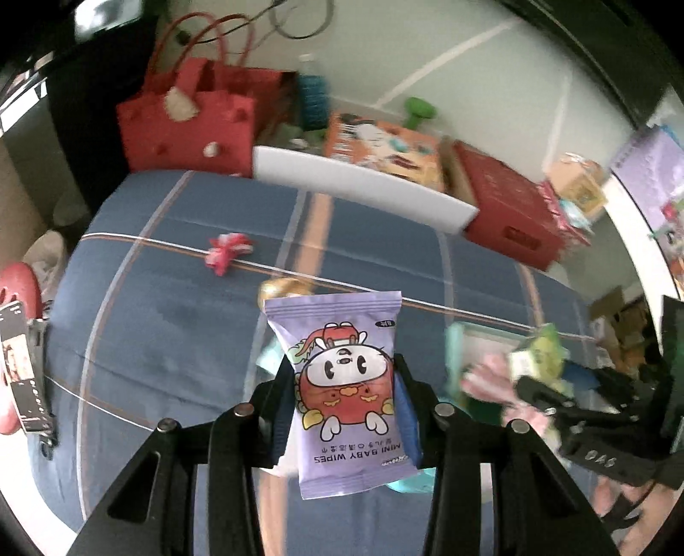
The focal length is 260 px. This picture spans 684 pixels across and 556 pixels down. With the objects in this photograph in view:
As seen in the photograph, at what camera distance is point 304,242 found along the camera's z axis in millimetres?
343

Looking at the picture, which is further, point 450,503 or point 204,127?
point 204,127

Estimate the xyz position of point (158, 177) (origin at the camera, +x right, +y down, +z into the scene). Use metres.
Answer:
(-0.312, -0.199, 0.337)

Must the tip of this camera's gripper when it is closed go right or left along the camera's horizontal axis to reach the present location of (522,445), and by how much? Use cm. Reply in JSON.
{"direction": "right", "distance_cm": 5.5}

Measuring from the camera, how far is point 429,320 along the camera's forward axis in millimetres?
339

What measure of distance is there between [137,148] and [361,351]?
1.812 ft

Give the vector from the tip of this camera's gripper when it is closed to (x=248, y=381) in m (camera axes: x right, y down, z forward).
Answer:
(-0.096, 0.056, 0.120)

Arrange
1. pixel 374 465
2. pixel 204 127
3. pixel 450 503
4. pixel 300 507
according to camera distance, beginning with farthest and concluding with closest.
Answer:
1. pixel 204 127
2. pixel 300 507
3. pixel 374 465
4. pixel 450 503

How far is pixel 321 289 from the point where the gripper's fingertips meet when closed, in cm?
19.4

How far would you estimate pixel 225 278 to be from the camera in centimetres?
29.0

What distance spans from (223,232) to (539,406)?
382mm

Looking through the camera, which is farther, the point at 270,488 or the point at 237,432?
the point at 270,488

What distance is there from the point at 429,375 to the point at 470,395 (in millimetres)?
58

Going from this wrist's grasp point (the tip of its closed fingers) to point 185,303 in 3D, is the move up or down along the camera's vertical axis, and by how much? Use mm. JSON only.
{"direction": "up", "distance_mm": 24}

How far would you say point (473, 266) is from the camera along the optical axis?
41.6 cm

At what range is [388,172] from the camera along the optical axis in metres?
0.449

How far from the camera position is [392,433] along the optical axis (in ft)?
0.329

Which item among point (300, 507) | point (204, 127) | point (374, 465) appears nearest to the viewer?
point (374, 465)

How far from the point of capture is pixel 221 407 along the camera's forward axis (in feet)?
0.758

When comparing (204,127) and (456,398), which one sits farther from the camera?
(204,127)

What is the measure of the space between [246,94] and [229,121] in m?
0.053

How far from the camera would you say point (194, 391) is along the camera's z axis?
0.228m

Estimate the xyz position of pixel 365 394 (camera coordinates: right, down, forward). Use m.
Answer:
(0.010, 0.042, 0.103)

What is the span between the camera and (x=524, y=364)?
154 mm

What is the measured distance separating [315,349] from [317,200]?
0.328m

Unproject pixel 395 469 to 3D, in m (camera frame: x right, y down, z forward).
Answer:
(0.024, 0.079, 0.098)

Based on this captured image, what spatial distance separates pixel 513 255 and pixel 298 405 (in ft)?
2.191
